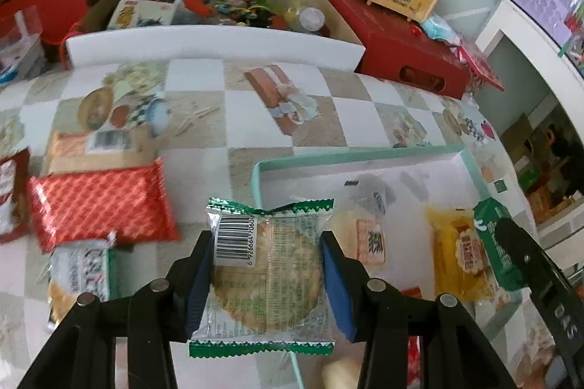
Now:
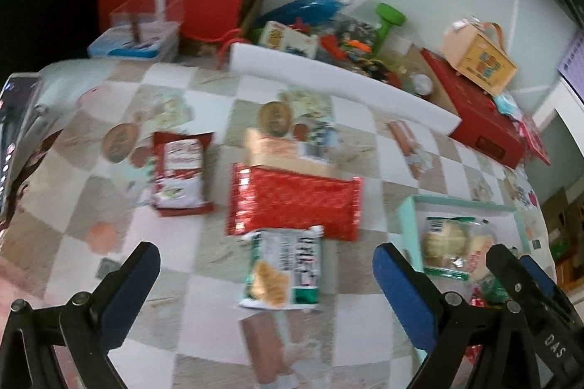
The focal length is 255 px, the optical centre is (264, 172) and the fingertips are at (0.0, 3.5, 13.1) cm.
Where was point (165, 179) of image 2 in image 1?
out of view
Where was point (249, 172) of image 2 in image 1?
[41, 184]
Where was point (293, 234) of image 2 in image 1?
[83, 247]
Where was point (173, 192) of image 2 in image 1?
out of view
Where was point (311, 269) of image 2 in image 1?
[101, 288]
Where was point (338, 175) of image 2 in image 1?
[143, 159]
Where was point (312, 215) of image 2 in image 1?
[108, 219]
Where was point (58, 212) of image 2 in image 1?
out of view
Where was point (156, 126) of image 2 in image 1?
out of view
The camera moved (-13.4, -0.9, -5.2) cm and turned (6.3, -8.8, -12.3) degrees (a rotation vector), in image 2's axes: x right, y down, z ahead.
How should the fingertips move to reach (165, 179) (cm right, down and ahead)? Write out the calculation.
Match in image 1: out of view, so can't triangulate
Estimated depth: about 20.1 cm
Right of the camera: about -8.2 cm
Down from the camera: about 0.6 cm
Offset = (right, down, depth) - fingertips = (-8.2, 0.6, 20.1) - (0.0, 3.5, 13.1) = (-8.2, -2.9, 7.0) cm
Would the fingertips close on that exact spot? no
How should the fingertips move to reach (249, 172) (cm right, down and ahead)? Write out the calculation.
Match in image 1: (41, 184)
Lens distortion: too large to triangulate
Estimated depth: about 21.1 cm
Right of the camera = (x - centre x) * depth / focal length = (249 - 264) * 21.1 / 255 = -1.2 cm
Down from the camera = (y - centre y) * depth / focal length = (172 - 172) * 21.1 / 255 = 0.0 cm
Offset = (right, down, depth) - fingertips = (-1.2, 0.0, 21.1) - (0.0, 3.5, 13.1) = (-1.2, -3.5, 8.0) cm
Would the fingertips close on that exact spot? no
